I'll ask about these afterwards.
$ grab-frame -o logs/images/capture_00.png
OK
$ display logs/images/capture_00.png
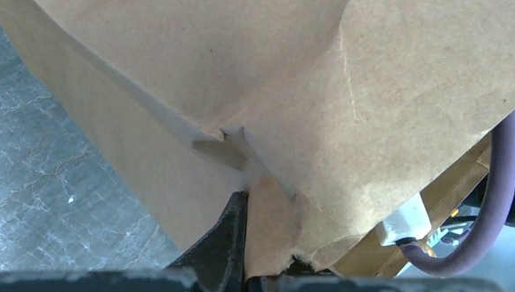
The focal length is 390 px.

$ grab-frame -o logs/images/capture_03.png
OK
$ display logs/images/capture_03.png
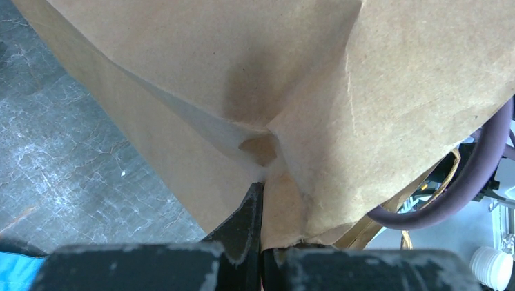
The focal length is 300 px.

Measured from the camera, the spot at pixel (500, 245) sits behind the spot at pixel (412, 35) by 71.3 centimeters.
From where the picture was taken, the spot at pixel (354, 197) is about 7.8 centimeters away.
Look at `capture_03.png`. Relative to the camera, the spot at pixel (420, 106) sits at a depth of 7.6 centimeters.
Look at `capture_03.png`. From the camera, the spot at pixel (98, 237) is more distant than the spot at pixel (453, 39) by 24.1 centimeters.
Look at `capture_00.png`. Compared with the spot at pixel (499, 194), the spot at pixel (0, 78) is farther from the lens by 15.9 centimeters.
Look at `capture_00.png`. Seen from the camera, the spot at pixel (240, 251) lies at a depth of 8.9 centimeters.
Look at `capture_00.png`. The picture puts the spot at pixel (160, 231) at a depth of 36.4 centimeters.
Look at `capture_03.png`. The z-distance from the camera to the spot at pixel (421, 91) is 7.6 centimeters.
